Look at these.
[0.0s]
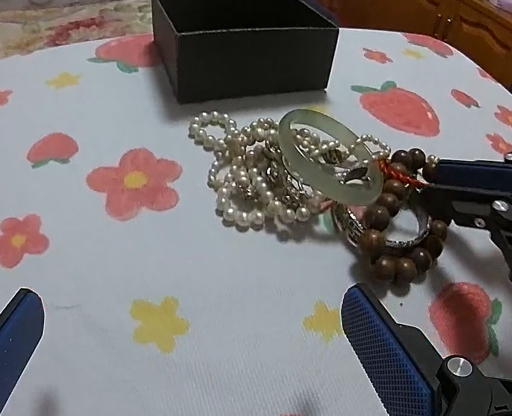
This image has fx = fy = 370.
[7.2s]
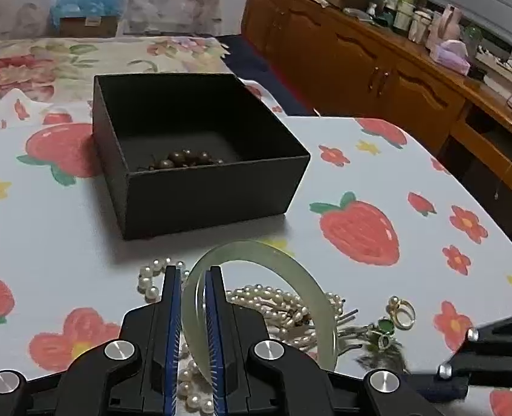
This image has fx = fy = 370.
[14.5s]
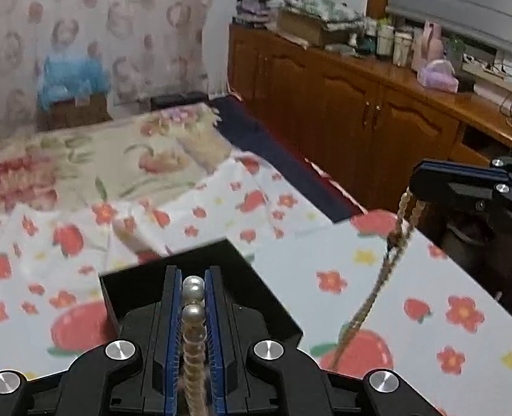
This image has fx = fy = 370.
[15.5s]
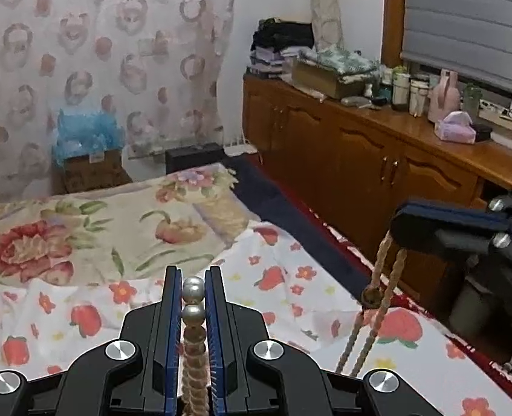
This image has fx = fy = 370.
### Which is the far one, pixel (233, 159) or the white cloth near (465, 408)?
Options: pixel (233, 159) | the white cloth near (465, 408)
pixel (233, 159)

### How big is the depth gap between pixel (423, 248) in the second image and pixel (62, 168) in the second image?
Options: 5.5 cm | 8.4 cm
5.5 cm

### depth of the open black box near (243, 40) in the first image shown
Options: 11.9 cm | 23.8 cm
23.8 cm

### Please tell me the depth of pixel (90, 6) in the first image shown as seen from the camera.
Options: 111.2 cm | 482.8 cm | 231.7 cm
111.2 cm

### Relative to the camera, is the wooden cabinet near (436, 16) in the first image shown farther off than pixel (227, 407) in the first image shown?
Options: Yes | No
Yes

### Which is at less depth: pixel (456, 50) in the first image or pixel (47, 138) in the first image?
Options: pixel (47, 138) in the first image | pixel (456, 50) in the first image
pixel (47, 138) in the first image

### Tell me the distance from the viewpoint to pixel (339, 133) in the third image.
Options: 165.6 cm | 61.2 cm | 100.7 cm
165.6 cm

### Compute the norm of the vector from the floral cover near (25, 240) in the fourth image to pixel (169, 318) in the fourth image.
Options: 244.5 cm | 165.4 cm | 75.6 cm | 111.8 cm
111.8 cm

